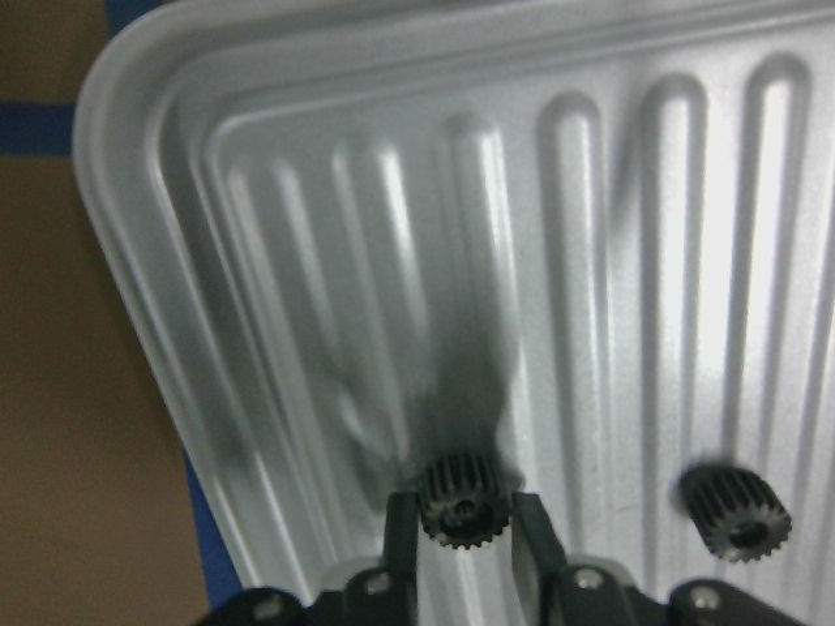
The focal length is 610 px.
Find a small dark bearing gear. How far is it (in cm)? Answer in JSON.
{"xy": [459, 493], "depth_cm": 14.0}
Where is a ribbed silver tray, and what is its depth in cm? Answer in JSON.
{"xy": [262, 262], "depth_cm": 12.6}
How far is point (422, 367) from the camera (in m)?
0.138
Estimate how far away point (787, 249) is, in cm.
13.0
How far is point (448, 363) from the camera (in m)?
0.138
